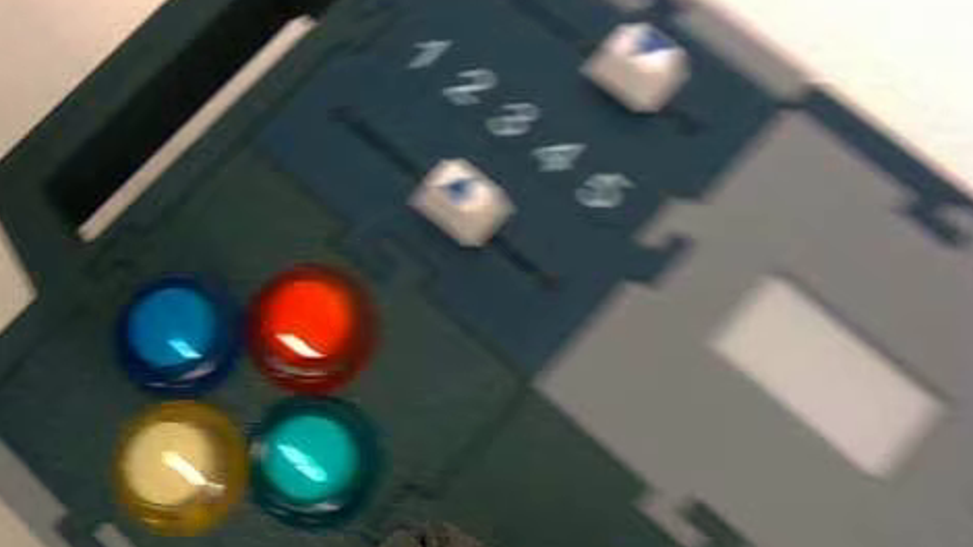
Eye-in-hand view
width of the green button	1.2 in
